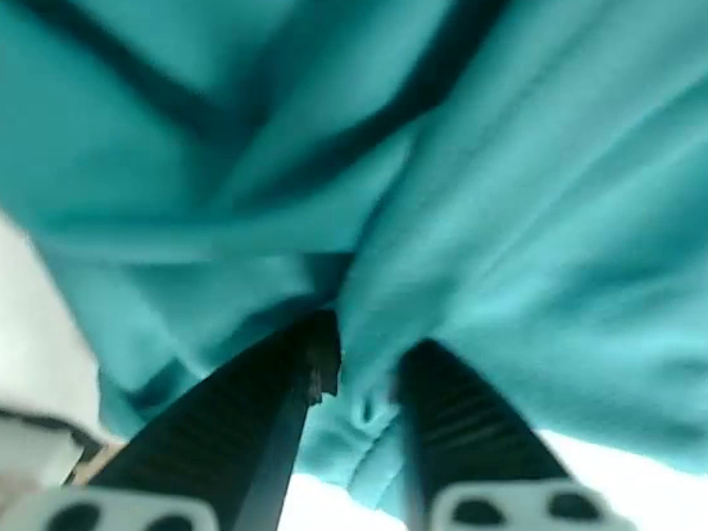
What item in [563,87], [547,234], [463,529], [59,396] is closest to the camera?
[463,529]

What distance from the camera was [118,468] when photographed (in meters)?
0.088

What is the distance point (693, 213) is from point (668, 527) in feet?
0.342

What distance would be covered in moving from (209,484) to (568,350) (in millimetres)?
84

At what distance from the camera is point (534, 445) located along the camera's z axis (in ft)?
0.299

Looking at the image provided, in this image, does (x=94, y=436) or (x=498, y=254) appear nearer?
(x=498, y=254)

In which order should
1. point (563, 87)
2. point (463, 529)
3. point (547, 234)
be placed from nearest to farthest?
point (463, 529) < point (563, 87) < point (547, 234)

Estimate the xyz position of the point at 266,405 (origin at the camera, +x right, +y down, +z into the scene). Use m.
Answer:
(-0.015, 0.024, 0.102)

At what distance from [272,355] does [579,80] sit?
76 mm

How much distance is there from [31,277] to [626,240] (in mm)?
146

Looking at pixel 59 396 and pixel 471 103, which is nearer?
pixel 471 103

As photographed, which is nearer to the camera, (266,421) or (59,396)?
(266,421)

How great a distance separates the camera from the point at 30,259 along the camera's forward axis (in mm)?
151

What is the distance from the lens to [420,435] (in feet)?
0.315

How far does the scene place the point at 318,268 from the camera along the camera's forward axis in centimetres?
12.8

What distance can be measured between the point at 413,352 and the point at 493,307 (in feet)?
0.067

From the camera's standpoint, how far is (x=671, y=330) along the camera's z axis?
124 mm

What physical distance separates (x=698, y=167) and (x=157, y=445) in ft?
0.354

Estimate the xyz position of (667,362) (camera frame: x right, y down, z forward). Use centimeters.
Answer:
(7.0, 2.2, 12.9)

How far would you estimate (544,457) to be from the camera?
88 mm

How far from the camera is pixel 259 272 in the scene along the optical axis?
130mm

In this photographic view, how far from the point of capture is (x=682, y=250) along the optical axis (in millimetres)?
117

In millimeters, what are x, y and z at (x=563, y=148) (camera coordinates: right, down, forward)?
(38, -21, 103)
